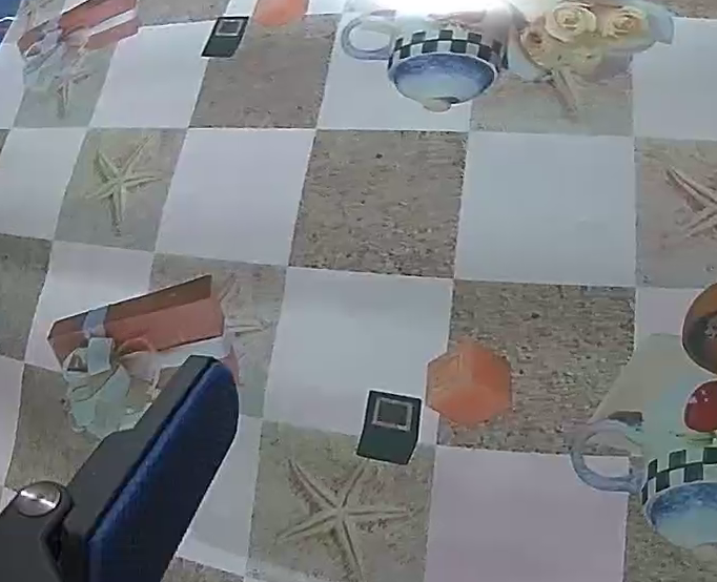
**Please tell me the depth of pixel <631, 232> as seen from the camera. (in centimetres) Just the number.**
22.2

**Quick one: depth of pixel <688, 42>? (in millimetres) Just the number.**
232

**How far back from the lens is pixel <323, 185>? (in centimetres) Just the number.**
26.3

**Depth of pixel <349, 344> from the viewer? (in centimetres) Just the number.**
24.2

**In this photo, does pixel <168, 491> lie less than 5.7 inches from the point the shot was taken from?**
yes

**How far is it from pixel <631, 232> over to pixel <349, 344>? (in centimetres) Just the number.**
11.2

